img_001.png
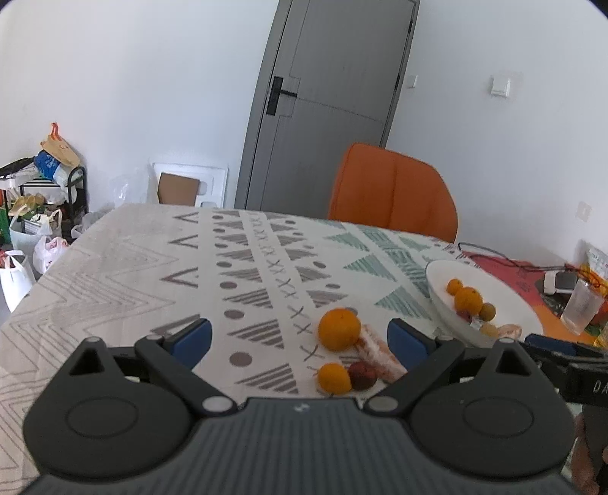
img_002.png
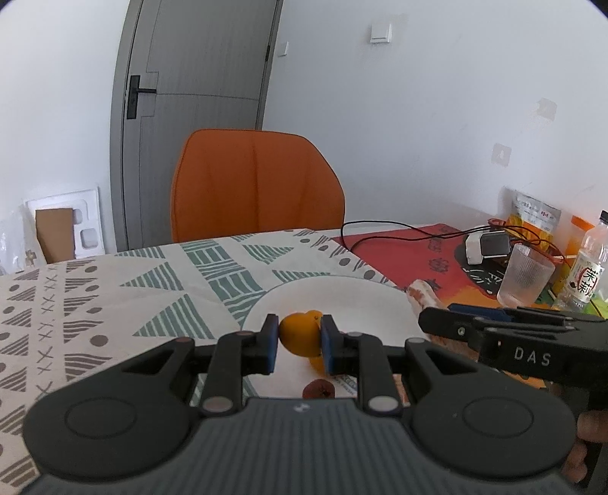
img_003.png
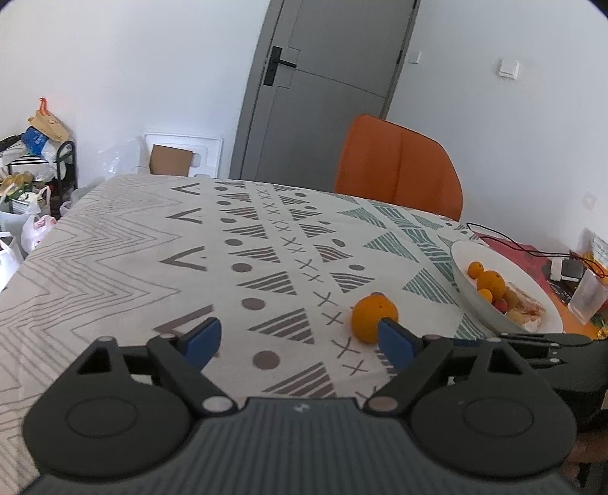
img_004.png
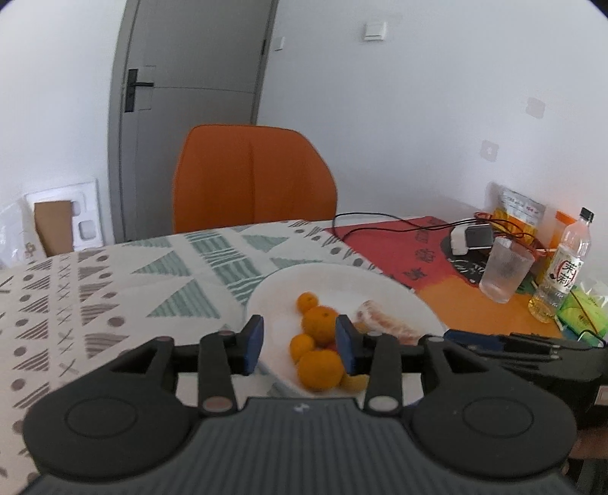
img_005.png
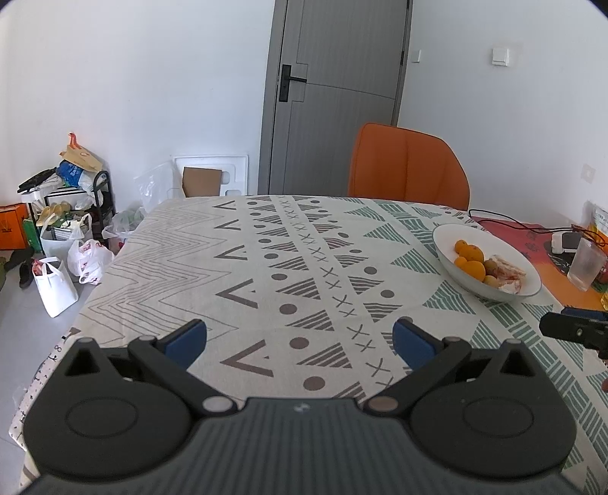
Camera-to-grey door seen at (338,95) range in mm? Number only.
1532
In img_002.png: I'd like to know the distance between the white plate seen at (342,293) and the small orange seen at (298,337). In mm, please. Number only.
169
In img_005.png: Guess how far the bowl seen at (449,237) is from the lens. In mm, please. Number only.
435
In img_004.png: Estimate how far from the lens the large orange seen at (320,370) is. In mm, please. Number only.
208
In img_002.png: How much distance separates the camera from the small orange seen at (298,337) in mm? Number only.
135
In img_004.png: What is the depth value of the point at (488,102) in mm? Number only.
583
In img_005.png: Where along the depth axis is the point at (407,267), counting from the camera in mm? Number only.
383
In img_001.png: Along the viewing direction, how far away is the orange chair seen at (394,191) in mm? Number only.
841
